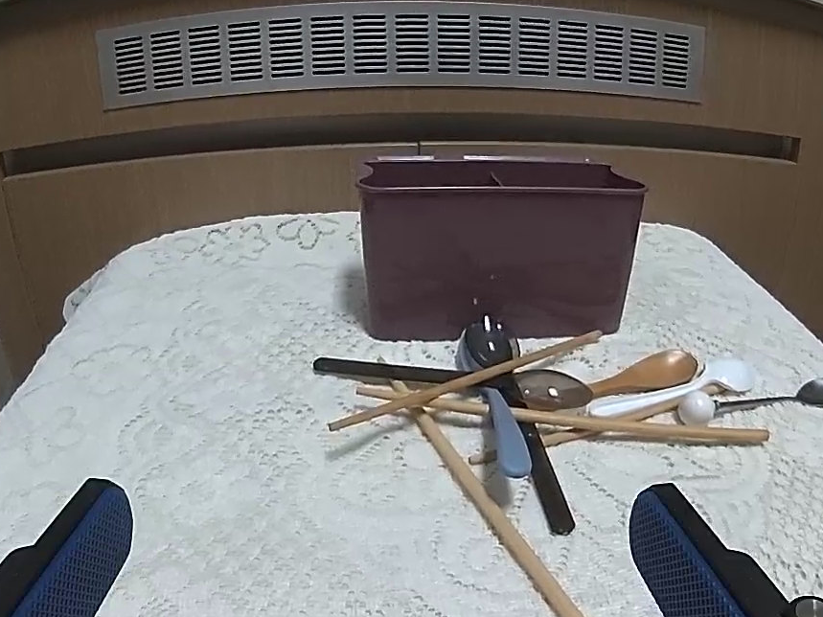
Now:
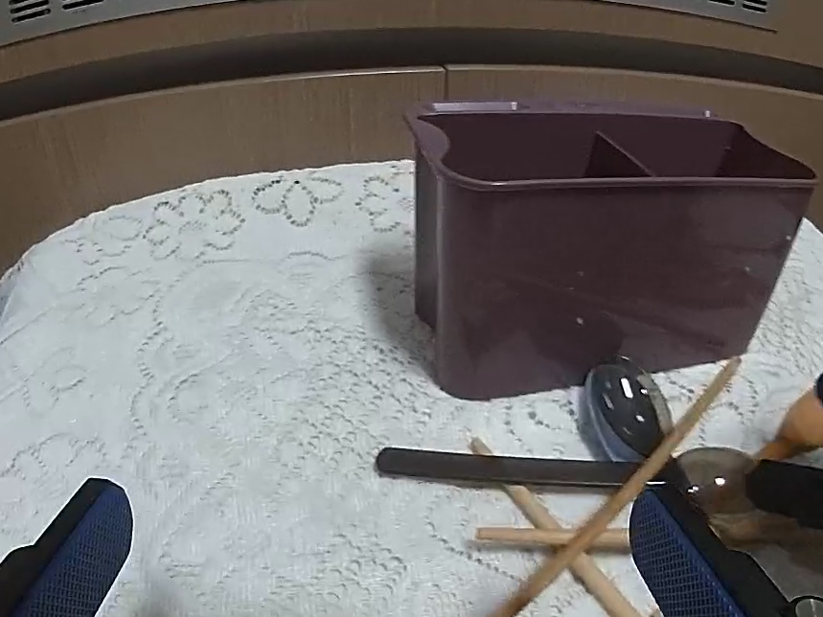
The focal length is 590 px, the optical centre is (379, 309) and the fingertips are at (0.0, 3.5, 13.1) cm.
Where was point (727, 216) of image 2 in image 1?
[564, 216]
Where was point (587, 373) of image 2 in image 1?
[466, 326]
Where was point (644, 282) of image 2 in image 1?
[513, 267]
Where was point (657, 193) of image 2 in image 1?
[507, 197]
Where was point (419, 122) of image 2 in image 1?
[363, 165]
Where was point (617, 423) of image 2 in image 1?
[475, 350]
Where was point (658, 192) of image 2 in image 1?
[508, 196]
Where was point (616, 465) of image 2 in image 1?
[466, 372]
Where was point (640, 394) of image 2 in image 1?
[501, 334]
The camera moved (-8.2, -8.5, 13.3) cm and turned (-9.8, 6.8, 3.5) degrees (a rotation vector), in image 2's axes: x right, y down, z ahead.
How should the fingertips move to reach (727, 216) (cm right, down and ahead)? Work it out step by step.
Same point in image 1: (564, 216)
Lens distortion: too large to triangulate
Depth ≈ 21.8 cm
Right of the camera ≈ 14.9 cm
Down from the camera ≈ -4.0 cm
From the fingertips = (right, down, depth) - fingertips = (14.9, -4.0, 21.8) - (0.0, 3.5, 13.1) = (14.9, -7.5, 8.7) cm
Between the fingers? no
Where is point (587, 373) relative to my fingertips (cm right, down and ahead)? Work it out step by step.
Same point in image 1: (466, 326)
Lens distortion: small
Corrected for the turn = (466, 326) rotated by (9.8, -6.8, -3.5) degrees = (394, 222)
Disparity in x = 394 - 587 = -193 px
Pixels from centre = 394 - 379 = 15 px
Depth = (focal length * move right - pixels from centre * move ahead) / disparity = (590 * (-8.2) - 15 * 13.3) / (-193) = (-4838 - 199.5) / (-193) = -5037.5 / (-193) = 26.1 cm
Right of the camera ≈ 9.7 cm
Down from the camera ≈ 3.0 cm
From the fingertips = (right, down, depth) - fingertips = (9.7, 3.0, 26.1) - (0.0, 3.5, 13.1) = (9.7, -0.5, 13.0) cm
Between the fingers? no
